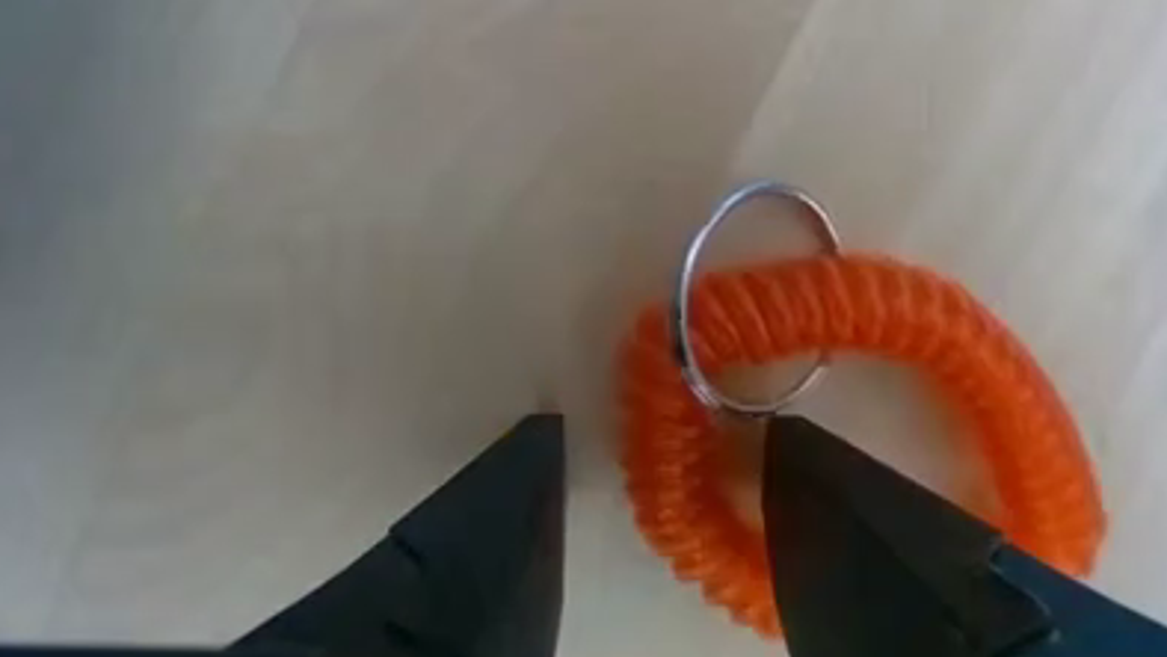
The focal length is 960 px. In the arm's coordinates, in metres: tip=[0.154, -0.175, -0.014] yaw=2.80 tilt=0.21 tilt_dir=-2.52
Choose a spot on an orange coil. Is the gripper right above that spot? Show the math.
Orange coil: at (869, 303)
Spot straight below the gripper: (660, 460)
Gap right in the picture ~ 0.021 m
Gap up in the picture ~ 0.019 m
Picture right, in the arm's axes = (cos(yaw), sin(yaw)) = (cos(2.80), sin(2.80)) = (-0.942, 0.335)
Picture up, in the arm's axes = (-sin(yaw), cos(yaw)) = (-0.335, -0.942)
Move = gap right * picture right + gap up * picture up = 0.021 * (-0.942, 0.335) + 0.019 * (-0.335, -0.942) = (-0.026, -0.011) m
New position = tip + move = (0.154, -0.175) + (-0.026, -0.011) = (0.128, -0.186) m
Length of the move = sqrt((-0.026)**2 + (-0.011)**2) = 0.028 m
Lined up (within 0.02 m)? 0.028 >= 0.02, so no
